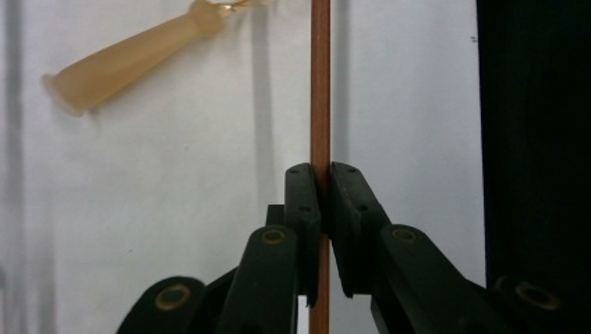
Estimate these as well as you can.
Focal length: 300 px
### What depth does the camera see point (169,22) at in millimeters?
140 mm

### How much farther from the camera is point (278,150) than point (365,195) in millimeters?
62 mm

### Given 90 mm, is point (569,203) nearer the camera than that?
No

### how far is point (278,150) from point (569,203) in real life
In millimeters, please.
155 mm

